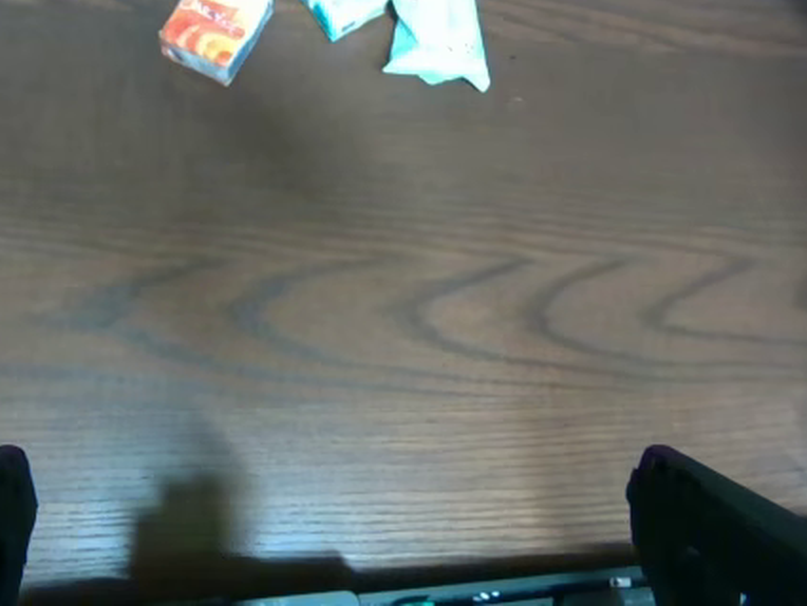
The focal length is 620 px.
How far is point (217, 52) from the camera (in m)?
0.410
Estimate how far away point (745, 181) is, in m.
0.503
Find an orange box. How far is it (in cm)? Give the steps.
Location: (226, 6)
Endpoints: (181, 0), (254, 44)
Apparent size = √((254 - 181)² + (44 - 0)²) = 85 px
Physical size ≈ 5.6 cm
Distance from the camera = focal length · physical size / apparent size = 620 · 5.6 / 85 = 40.8 cm
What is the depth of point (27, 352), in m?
0.378
